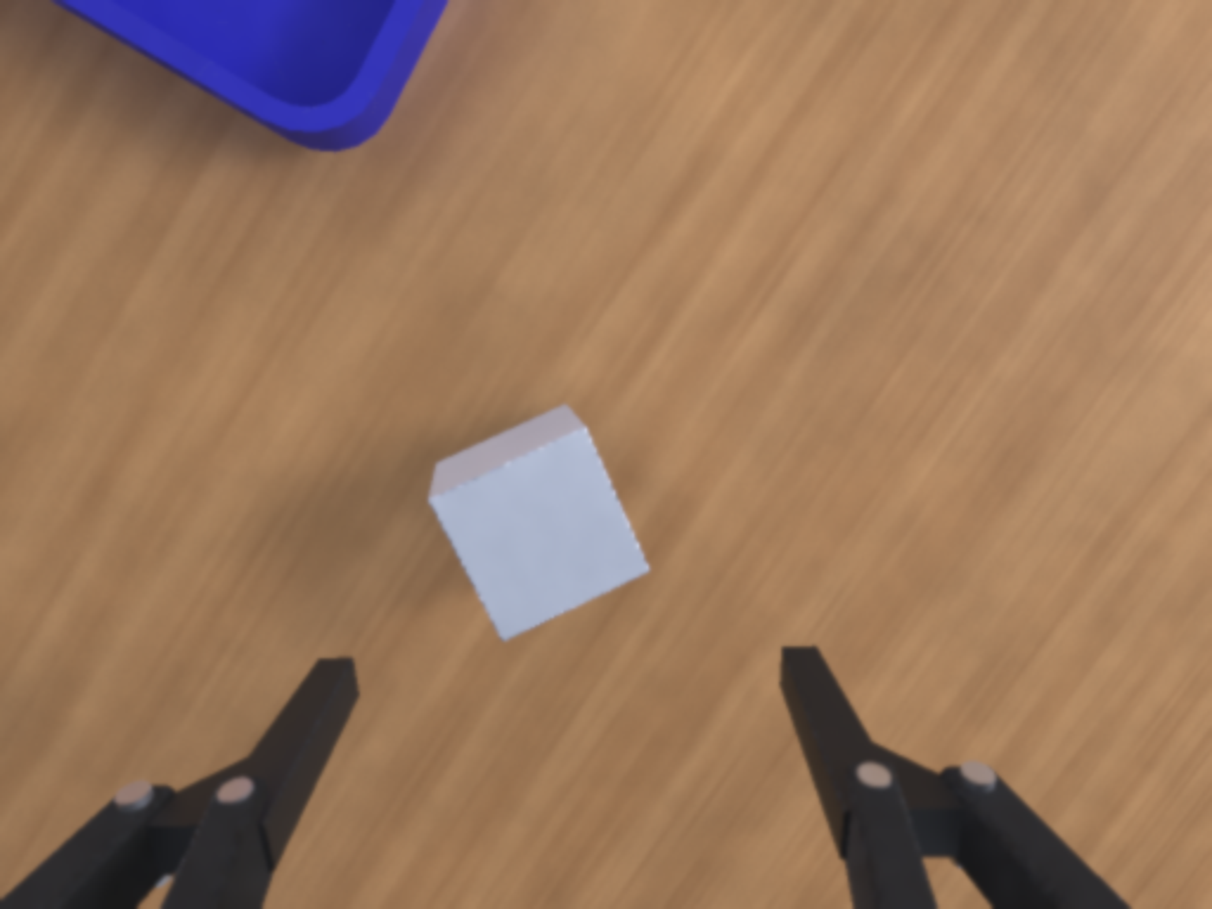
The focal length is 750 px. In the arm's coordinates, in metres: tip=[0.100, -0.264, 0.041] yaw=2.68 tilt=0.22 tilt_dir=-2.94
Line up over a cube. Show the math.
Cube: at (536, 521)
Where the gripper would land: (544, 575)
Offset right in the image ≈ -0.004 m
Offset up in the image ≈ 0.026 m
Image right, in the arm's axes = (cos(yaw), sin(yaw)) = (cos(2.68), sin(2.68)) = (-0.895, 0.445)
Image up, in the arm's axes = (-sin(yaw), cos(yaw)) = (-0.445, -0.895)
Move = offset right × image right + offset up × image up = -0.004 × (-0.895, 0.445) + 0.026 × (-0.445, -0.895) = (-0.008, -0.025) m
Goal = tip + move = (0.100, -0.264) + (-0.008, -0.025) = (0.092, -0.289) m
Distance to move = √((-0.008)² + (-0.025)²) = 0.026 m
Already lined up (within 0.02 m)? 0.026 ≥ 0.02, so no
